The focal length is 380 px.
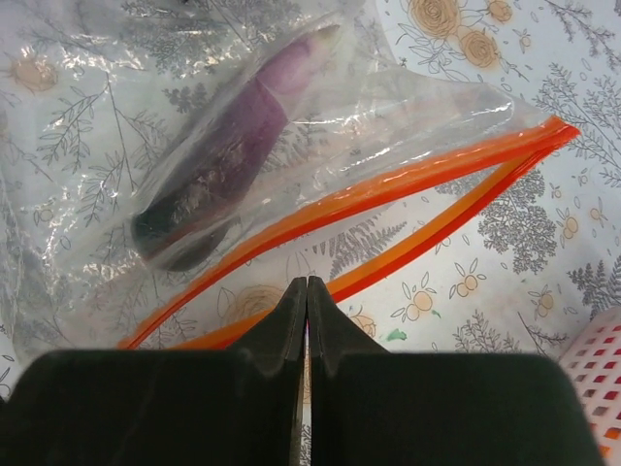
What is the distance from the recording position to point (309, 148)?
8.83 inches

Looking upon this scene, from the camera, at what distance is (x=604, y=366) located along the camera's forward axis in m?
0.213

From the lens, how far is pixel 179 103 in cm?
21.0

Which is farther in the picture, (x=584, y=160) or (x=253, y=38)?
(x=584, y=160)

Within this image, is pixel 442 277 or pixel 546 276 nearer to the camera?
pixel 442 277

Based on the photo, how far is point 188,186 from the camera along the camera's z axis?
0.653 feet

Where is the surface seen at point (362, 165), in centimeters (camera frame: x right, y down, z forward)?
(3.1, -4.3, 22.9)

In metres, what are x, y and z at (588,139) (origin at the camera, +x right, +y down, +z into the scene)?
(0.208, -0.073, 0.283)

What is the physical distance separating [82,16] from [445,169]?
20.7 centimetres

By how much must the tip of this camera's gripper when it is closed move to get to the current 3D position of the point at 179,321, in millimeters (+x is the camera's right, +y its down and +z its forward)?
(-66, 24, 47)

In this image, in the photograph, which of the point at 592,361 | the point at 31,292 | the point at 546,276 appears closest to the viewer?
the point at 31,292

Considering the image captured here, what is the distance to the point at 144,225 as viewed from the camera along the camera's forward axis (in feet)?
0.642

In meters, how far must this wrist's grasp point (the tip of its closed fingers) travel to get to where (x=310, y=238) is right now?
0.073

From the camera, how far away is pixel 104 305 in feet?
0.618

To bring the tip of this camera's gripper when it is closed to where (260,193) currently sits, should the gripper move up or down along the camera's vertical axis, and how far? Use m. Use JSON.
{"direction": "up", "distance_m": 0.043}

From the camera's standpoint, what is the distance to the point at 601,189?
280mm

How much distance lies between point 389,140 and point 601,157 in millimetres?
176

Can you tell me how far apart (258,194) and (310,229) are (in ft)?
0.301

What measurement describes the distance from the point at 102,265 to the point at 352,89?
0.174 m

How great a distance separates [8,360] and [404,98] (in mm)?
258

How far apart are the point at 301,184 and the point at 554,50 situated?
229mm

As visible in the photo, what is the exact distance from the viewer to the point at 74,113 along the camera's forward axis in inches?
7.71

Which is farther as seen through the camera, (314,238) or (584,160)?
(584,160)

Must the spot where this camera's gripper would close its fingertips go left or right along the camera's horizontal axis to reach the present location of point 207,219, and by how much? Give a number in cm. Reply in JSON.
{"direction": "left", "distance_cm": 5.3}

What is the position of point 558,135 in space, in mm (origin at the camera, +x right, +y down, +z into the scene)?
(96, -39, 146)

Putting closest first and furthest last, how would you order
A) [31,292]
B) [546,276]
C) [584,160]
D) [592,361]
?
[31,292]
[592,361]
[546,276]
[584,160]

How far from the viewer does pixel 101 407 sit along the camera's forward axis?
0.031 meters
